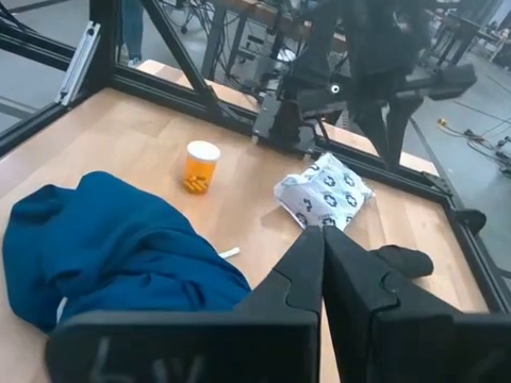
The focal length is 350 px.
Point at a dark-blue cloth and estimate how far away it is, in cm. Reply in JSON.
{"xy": [112, 255], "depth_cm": 28.9}
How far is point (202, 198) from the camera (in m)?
0.495
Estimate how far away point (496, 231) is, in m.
2.621
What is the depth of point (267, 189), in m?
0.563
